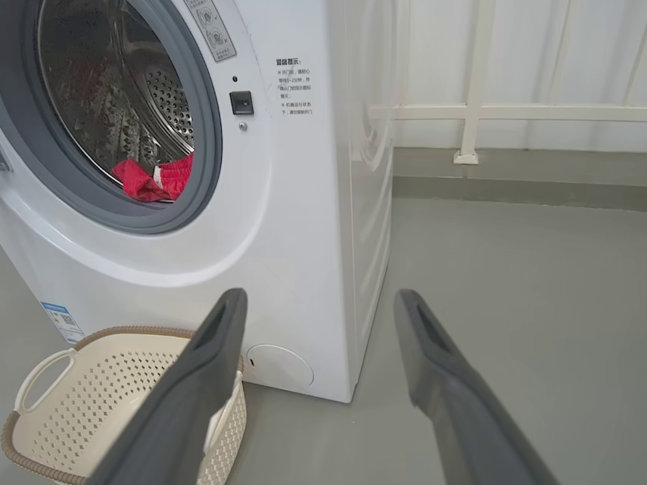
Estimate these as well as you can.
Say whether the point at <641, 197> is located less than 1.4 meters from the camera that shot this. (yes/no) yes
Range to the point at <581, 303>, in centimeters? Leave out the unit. 69.7
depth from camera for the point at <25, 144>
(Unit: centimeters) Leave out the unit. 44.4
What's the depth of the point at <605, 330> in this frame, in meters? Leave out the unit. 0.640
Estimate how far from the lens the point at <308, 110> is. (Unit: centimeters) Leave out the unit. 31.1
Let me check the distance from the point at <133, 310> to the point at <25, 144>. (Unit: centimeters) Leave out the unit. 27.0
